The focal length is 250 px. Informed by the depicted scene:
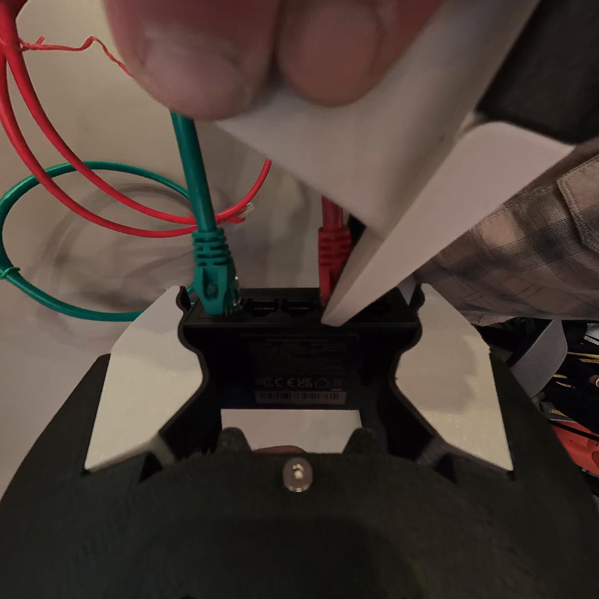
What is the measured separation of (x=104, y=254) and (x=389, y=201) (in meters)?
0.250

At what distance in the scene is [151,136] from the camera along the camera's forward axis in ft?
0.743

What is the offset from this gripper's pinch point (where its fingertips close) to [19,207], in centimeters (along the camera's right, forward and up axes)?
(-21.4, 4.9, 5.9)

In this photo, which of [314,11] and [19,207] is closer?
[314,11]

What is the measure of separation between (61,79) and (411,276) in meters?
0.420

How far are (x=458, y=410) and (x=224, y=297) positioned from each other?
76mm

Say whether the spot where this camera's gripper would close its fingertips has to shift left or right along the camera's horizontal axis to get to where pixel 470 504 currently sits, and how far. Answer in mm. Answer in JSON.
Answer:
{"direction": "right", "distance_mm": 30}

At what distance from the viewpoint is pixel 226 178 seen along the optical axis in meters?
0.255

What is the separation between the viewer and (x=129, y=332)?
8.9 centimetres

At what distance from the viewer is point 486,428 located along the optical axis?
60mm

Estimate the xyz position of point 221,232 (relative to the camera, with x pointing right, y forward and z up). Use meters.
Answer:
(-0.026, 0.084, 0.023)

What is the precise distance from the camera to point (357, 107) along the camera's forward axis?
0.134ft

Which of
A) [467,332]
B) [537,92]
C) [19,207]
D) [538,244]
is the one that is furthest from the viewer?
[538,244]

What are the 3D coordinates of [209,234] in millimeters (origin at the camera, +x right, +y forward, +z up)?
(-29, 82, 21)

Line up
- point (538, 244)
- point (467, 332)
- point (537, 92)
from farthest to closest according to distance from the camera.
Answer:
point (538, 244), point (467, 332), point (537, 92)

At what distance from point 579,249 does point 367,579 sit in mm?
284

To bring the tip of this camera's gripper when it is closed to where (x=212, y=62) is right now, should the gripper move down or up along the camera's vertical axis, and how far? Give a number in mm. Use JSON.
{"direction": "up", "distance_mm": 22}

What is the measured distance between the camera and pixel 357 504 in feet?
0.148

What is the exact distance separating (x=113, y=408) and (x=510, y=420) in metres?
0.100

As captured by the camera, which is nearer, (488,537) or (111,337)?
(488,537)

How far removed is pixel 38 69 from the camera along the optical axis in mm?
193

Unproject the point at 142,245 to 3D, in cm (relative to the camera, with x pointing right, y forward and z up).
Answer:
(-14.2, 22.8, 4.9)

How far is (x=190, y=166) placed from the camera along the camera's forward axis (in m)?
0.075

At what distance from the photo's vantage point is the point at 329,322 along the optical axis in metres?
0.085

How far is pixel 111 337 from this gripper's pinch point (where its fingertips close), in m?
0.188
